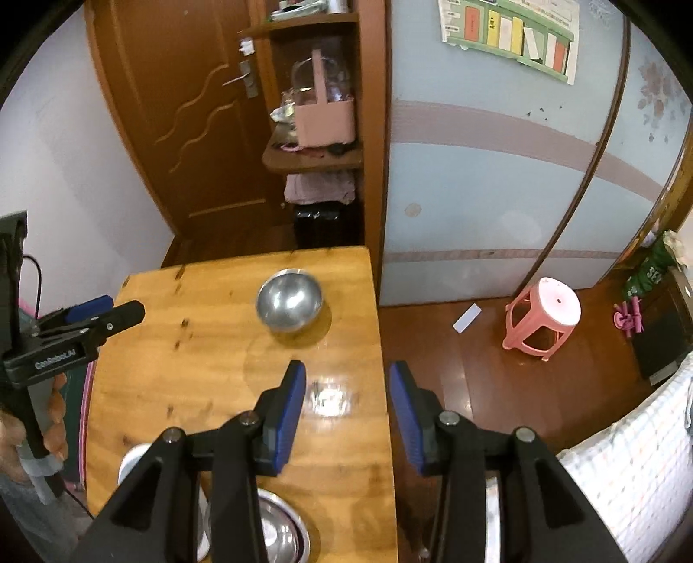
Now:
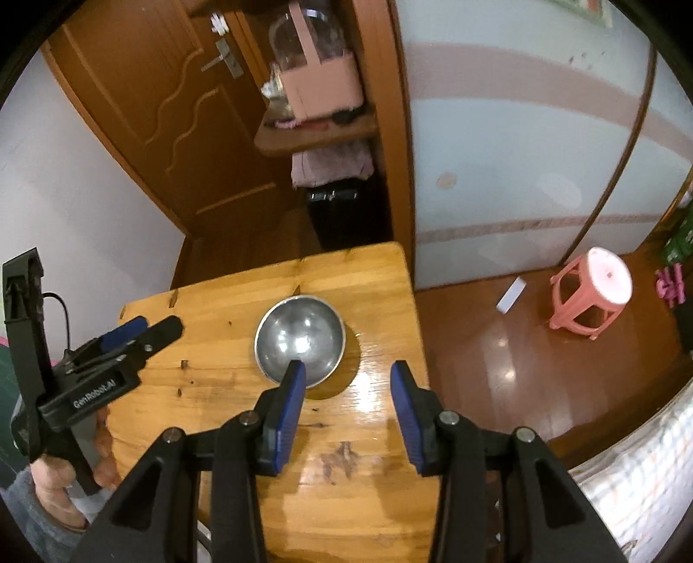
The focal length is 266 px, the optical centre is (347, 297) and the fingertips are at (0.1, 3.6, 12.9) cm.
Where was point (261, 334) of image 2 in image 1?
[260, 296]
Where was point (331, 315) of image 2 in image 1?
[314, 284]
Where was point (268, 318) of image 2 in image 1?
[266, 286]
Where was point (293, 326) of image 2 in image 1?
[286, 291]
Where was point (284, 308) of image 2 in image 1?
[280, 278]
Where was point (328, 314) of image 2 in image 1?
[312, 286]
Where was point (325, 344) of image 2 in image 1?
[308, 304]
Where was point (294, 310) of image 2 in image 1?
[287, 281]
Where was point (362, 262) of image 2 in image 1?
[339, 258]
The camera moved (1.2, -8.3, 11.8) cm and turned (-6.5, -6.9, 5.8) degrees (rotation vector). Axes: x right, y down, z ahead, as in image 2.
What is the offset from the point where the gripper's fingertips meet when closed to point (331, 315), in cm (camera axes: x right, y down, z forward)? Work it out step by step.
Match in image 1: (314, 284)
Lens distortion: small
Corrected for the turn = (314, 284) rotated by (6.5, 6.9, -5.8) degrees = (343, 256)
Disparity in y = 256 - 315 = -59 px
Pixels from centre = 256 - 297 = -41 px
Depth = (focal length * move down - pixels from centre * move ahead) / disparity = (266 * (-8.3) - (-41) * 11.8) / (-59) = (-2207.8 - (-483.8)) / (-59) = -1724 / (-59) = 29.2 cm
Right of the camera = (x - centre x) * depth / focal length = (331 - 347) * 29.2 / 266 = -1.8 cm
Down from the camera = (y - centre y) * depth / focal length = (315 - 297) * 29.2 / 266 = 2.0 cm
From the fingertips = (right, down, depth) - fingertips = (-1.8, 2.0, 29.2) - (0.1, 3.6, 12.9) = (-1.9, -1.6, 16.3) cm
Between the fingers? no
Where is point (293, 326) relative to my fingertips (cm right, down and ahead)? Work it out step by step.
Match in image 1: (286, 291)
Lens distortion: small
Corrected for the turn = (286, 291) rotated by (6.5, 6.9, -5.8) degrees = (317, 266)
Disparity in y = 266 - 326 = -60 px
Pixels from centre = 266 - 297 = -31 px
Depth = (focal length * move down - pixels from centre * move ahead) / disparity = (266 * (-8.3) - (-31) * 11.8) / (-60) = (-2207.8 - (-365.8)) / (-60) = -1842 / (-60) = 30.7 cm
Right of the camera = (x - centre x) * depth / focal length = (293 - 347) * 30.7 / 266 = -6.2 cm
Down from the camera = (y - centre y) * depth / focal length = (326 - 297) * 30.7 / 266 = 3.3 cm
From the fingertips = (right, down, depth) - fingertips = (-6.2, 3.3, 30.7) - (0.1, 3.6, 12.9) = (-6.3, -0.3, 17.8) cm
Between the fingers? no
